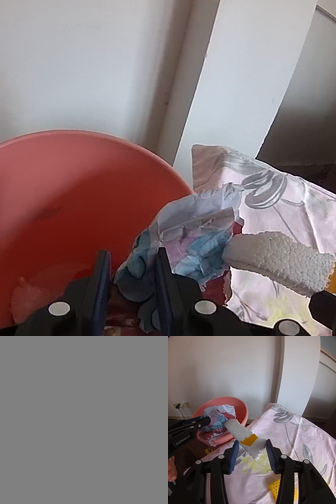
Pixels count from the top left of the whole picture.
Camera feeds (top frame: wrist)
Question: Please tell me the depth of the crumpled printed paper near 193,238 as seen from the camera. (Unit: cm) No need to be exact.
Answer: ~12 cm

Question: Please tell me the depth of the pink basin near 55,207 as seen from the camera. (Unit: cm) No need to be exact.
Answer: ~31 cm

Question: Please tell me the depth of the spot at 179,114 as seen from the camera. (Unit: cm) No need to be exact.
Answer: ~63 cm

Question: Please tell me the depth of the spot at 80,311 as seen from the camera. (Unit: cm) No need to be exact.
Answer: ~7 cm

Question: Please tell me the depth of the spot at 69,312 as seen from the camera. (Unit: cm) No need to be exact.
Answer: ~7 cm

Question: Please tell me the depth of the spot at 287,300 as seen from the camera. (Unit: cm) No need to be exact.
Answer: ~22 cm

